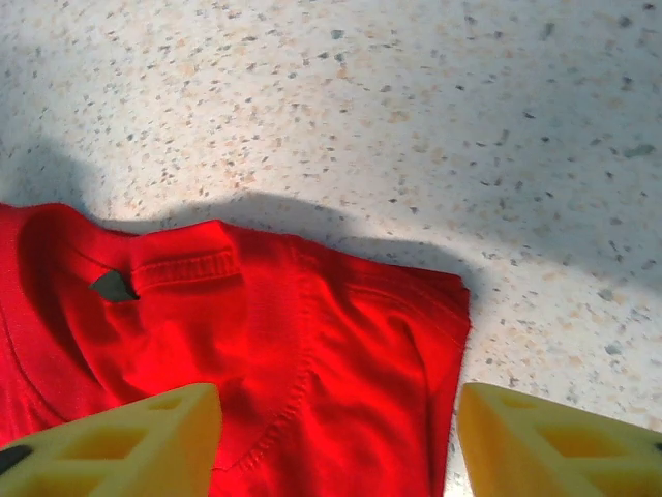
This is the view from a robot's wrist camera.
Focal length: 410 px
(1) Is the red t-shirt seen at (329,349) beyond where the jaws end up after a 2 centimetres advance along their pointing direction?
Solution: yes
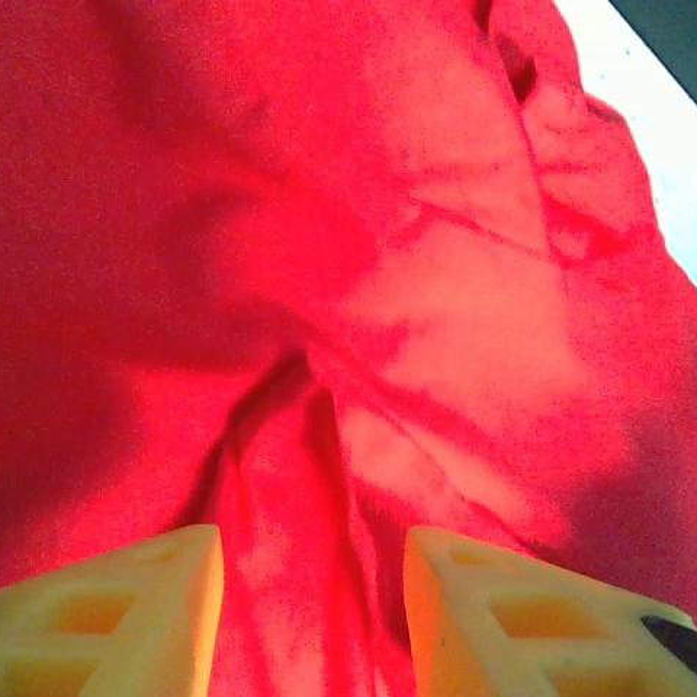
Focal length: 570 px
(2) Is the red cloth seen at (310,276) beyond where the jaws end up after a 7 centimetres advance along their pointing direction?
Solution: no
